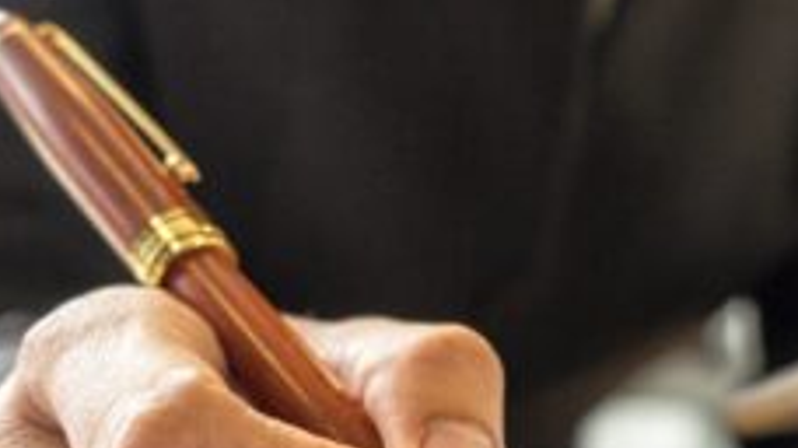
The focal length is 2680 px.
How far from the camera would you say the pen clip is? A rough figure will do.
Around 0.42 metres
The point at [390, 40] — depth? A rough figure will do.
Around 0.61 metres
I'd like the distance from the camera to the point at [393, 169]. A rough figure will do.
Around 0.62 metres
